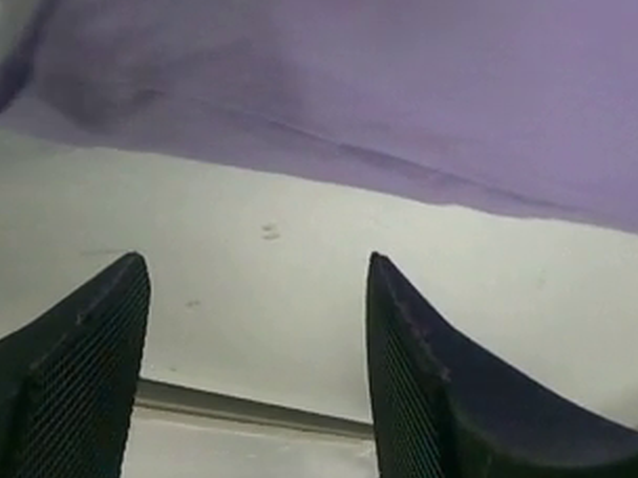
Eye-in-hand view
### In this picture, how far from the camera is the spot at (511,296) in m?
0.351 m

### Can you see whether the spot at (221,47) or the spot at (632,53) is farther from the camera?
the spot at (632,53)

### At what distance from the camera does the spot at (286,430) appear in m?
0.393 m

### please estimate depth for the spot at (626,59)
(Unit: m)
0.213 m

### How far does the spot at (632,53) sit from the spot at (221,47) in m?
0.114 m

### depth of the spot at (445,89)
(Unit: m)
0.197 m

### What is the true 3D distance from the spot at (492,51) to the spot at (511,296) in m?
0.180 m

